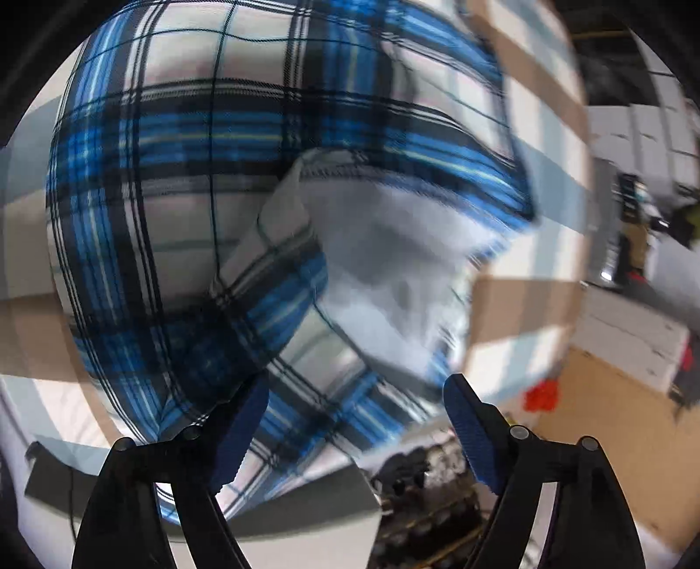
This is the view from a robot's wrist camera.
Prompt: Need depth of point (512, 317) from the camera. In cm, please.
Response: 24.2cm

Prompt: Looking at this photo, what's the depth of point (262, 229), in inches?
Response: 3.8in

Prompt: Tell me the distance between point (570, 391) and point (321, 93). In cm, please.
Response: 185.0cm

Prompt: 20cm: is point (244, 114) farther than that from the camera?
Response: no

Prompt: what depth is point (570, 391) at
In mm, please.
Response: 1204mm

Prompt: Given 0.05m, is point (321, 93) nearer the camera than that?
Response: no

